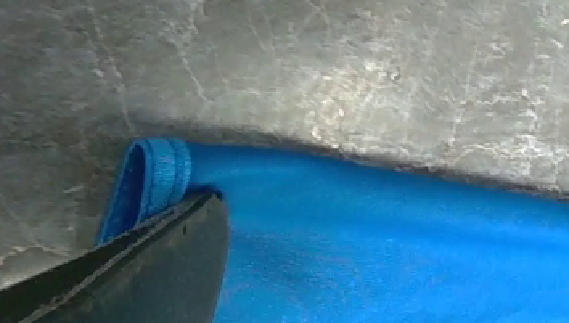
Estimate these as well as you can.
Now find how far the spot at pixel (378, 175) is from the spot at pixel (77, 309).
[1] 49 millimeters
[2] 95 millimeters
2
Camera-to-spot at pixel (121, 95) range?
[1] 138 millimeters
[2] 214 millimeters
1
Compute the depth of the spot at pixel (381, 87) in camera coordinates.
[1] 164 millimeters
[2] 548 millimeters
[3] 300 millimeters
1
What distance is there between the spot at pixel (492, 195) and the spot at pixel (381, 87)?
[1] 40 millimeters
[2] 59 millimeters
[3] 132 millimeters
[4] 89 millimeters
2
